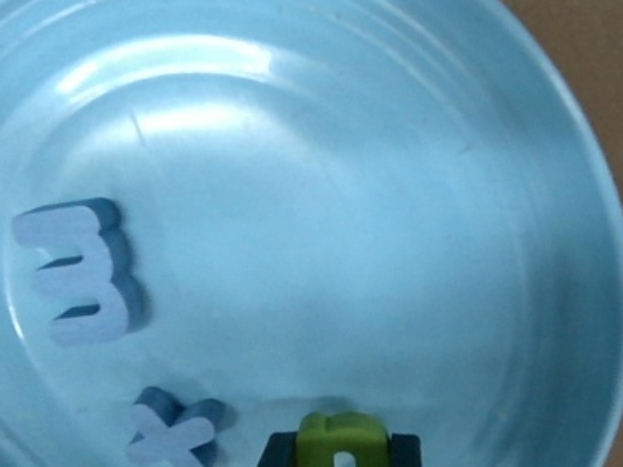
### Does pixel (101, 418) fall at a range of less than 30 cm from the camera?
Yes

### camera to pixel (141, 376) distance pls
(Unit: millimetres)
Approximately 175 mm

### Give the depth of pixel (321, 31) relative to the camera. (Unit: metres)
Approximately 0.138 m

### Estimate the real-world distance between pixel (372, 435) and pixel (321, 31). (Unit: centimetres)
Approximately 9.5 cm

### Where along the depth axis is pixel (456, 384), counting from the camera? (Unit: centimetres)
Approximately 15.7 cm

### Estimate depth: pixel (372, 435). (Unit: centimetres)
Approximately 14.8 cm

